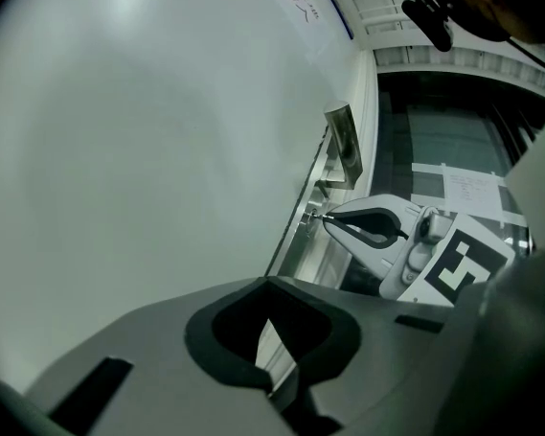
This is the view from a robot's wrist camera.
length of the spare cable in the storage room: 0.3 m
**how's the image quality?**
a bit soft and hazy, with a greenish tint

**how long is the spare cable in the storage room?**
the spare cable is 0.3 m long.

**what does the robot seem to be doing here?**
a gripper seems to be reaching toward the metal hardware on the edge of a white door or panel.

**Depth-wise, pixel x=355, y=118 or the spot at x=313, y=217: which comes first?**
The spot at x=313, y=217

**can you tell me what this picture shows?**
it's a wide-angle view of a pale gripper with black-edged fingers near a big white panel with a metal handle, with another similar gripper carrying a black and white marker and a dark glass area behind it.

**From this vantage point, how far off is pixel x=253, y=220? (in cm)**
14.9cm

